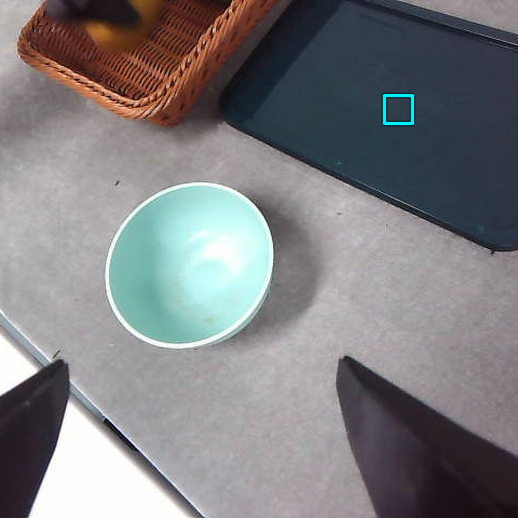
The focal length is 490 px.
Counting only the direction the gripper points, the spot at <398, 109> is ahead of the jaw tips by 29.0 cm.
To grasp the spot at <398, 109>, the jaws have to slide right.
